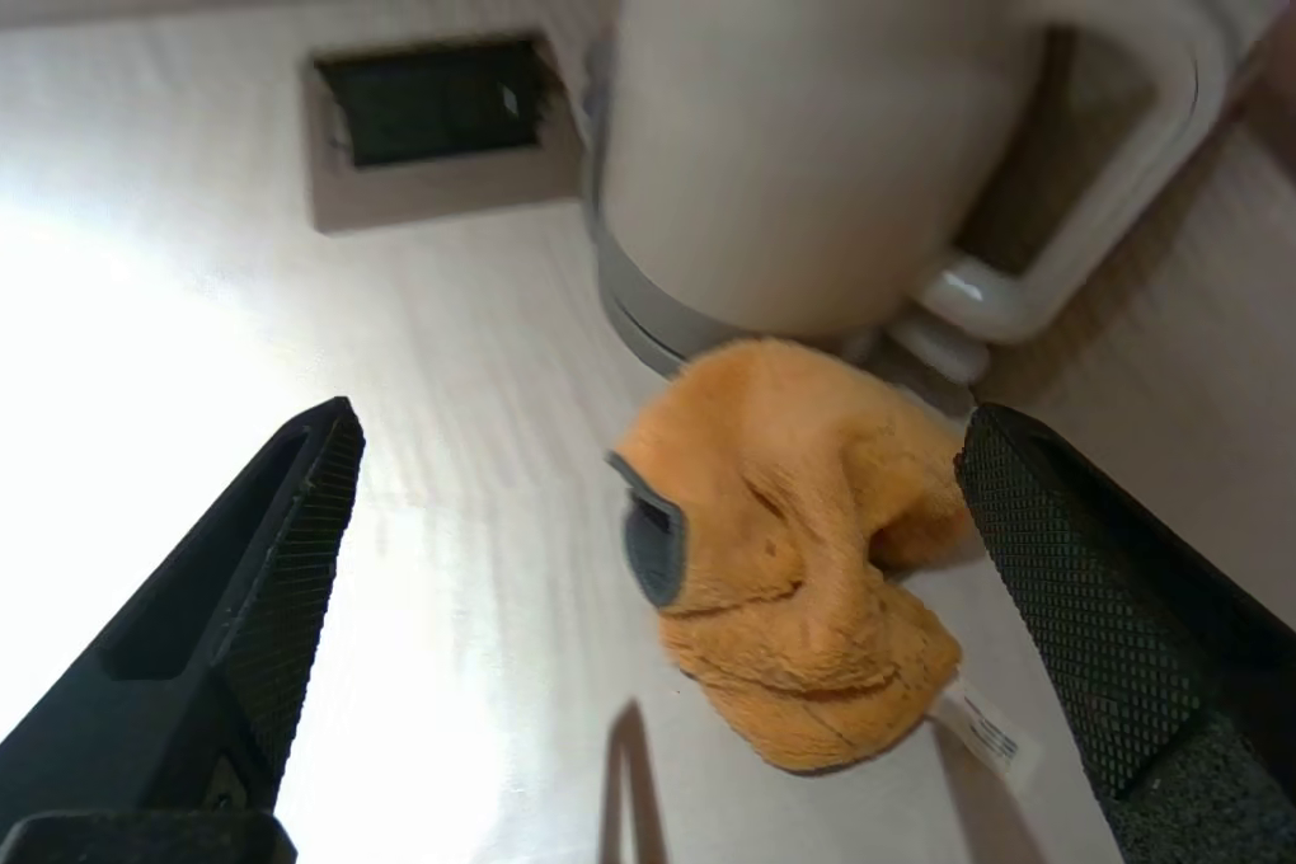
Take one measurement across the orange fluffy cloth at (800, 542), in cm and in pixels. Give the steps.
True size ≈ 14.6 cm
Opposite edges: (765, 341), (840, 764)
Size in pixels = sqrt((840 - 765)^2 + (764 - 341)^2) = 430 px
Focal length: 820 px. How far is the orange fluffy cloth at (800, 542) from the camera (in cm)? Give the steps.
Depth = focal length * true size / size in pixels = 820 * 14.6 / 430 = 27.8 cm
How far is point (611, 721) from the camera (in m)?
0.287
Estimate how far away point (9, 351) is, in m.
0.345
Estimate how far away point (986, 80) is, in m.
0.229
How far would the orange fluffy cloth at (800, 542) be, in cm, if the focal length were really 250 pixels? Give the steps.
Depth = focal length * true size / size in pixels = 250 * 14.6 / 430 = 8.5 cm
